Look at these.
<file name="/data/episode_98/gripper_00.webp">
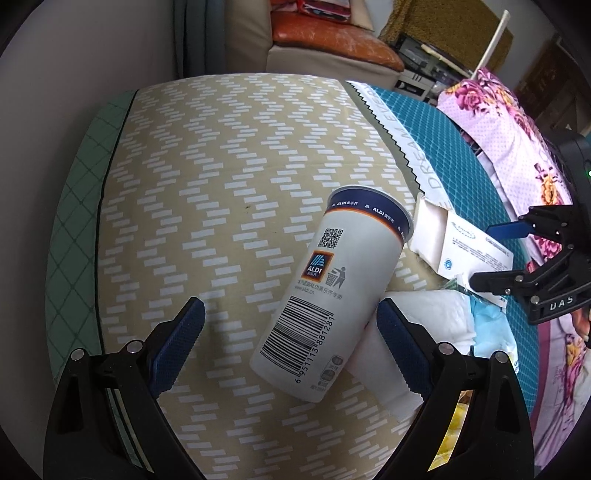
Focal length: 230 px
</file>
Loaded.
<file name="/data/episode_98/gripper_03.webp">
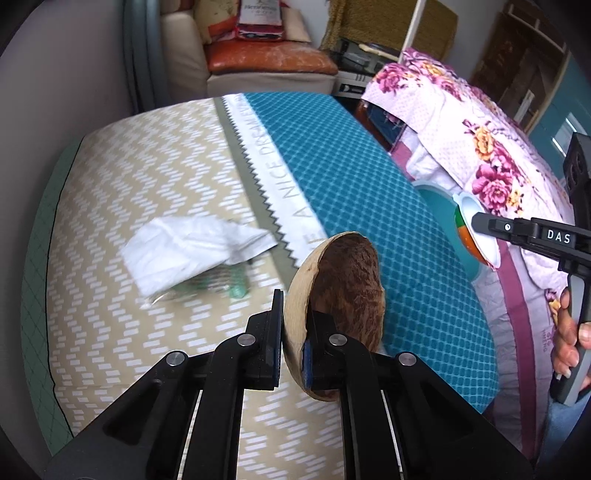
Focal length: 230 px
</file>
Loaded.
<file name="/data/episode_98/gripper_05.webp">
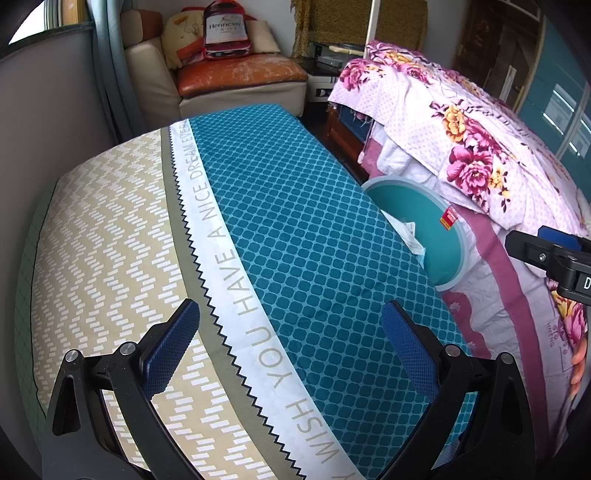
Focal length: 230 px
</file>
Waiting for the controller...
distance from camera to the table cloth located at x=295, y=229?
24.9 centimeters.
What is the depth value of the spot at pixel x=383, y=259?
23.4 centimeters.
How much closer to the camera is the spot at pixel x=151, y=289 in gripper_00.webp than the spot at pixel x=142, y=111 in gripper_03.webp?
63.1 centimeters.
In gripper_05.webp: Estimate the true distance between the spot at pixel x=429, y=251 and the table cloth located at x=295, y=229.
35.8 centimeters.
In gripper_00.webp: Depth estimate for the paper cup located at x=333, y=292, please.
9.9 centimeters.
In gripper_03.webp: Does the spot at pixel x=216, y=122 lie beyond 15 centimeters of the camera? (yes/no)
Yes.
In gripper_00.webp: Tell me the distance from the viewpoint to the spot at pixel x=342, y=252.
10.6 centimeters.
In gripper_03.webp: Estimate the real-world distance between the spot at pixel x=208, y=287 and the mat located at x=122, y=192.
17.6 centimeters.
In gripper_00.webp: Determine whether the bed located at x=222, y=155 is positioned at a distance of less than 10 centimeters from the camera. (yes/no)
No.
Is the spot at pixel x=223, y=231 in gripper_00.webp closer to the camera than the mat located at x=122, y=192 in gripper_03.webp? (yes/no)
Yes.
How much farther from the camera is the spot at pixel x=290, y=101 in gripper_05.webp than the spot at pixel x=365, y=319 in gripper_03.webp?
89.3 centimeters.
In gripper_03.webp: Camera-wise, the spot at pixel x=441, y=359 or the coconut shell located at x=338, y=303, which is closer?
The coconut shell located at x=338, y=303.
